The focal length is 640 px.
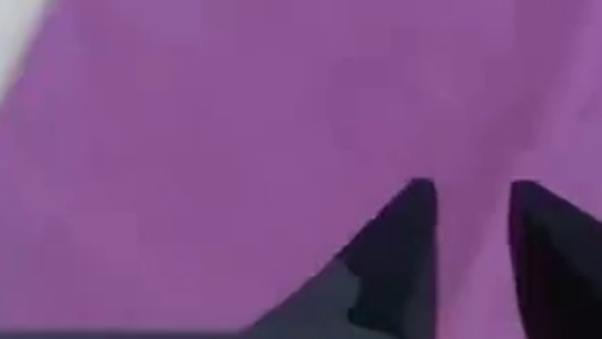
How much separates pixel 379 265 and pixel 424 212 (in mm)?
19

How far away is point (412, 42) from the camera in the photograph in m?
0.16

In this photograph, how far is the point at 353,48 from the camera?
6.30 inches

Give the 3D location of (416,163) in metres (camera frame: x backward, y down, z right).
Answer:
(-0.167, -0.001, 0.031)

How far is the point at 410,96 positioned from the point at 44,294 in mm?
101

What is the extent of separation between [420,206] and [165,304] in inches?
3.83

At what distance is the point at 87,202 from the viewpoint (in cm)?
16.5

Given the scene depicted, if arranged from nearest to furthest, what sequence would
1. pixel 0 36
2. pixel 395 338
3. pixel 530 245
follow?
1. pixel 395 338
2. pixel 530 245
3. pixel 0 36

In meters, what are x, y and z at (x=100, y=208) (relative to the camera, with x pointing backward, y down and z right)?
(-0.165, 0.009, -0.046)

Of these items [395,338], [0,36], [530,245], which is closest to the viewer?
[395,338]

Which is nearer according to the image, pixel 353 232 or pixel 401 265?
pixel 401 265

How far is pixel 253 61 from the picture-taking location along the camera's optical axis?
0.16 m

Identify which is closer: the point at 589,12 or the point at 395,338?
the point at 395,338

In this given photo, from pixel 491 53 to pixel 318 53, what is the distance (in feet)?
0.15

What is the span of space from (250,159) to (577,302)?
0.10m

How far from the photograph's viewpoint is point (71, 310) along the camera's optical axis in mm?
171

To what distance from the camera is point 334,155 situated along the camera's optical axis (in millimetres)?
165

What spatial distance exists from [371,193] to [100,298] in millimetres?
70

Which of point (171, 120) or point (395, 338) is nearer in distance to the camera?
point (395, 338)

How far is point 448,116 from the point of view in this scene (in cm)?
16.5

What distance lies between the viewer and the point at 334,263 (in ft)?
0.24

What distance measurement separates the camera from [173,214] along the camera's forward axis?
0.17 meters

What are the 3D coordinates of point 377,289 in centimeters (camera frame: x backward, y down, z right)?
(-6.8, 1.2, 0.8)
